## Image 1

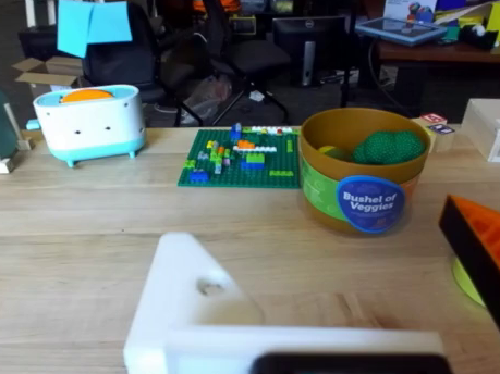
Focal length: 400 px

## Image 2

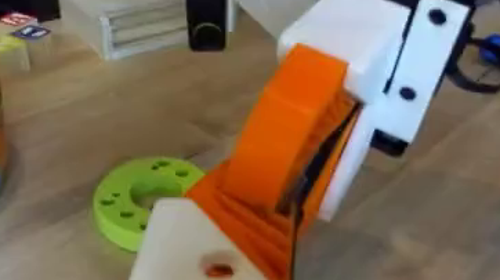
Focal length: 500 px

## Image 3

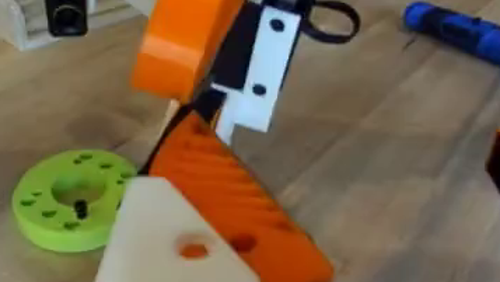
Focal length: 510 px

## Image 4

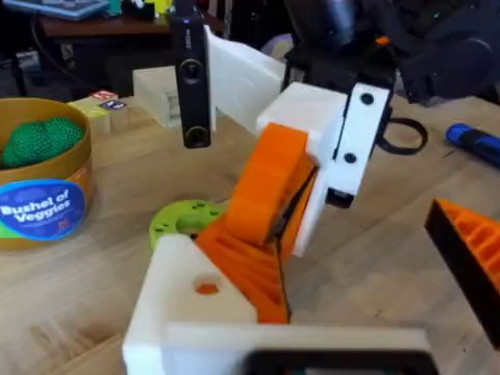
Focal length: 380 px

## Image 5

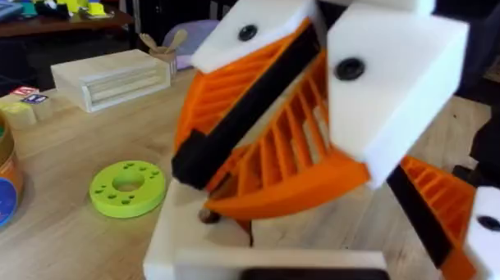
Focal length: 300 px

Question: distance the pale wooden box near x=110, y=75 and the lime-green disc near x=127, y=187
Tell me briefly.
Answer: Close to 0.28m.

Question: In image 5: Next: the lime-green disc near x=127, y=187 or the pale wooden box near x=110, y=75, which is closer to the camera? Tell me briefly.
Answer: Closer: the lime-green disc

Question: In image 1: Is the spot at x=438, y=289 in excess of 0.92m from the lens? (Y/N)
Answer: N

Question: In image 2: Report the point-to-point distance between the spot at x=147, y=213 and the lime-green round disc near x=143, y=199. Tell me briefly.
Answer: Estimated: 0.03m.

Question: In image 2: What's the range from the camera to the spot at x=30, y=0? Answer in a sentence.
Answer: It's 1.56m away.

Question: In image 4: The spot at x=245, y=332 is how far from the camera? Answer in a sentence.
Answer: I'd estimate 0.09m.

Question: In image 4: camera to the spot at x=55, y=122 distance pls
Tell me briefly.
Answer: Around 0.35m.

